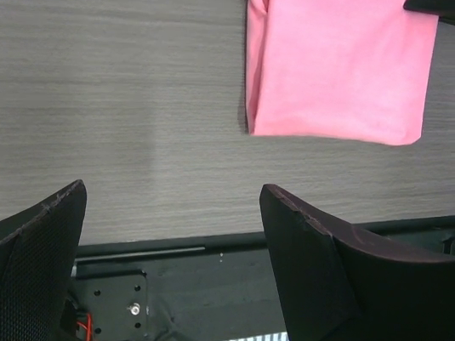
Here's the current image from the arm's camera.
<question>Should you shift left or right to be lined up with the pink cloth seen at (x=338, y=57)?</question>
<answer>right</answer>
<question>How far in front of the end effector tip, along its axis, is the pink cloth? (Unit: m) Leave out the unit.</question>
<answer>0.224</answer>
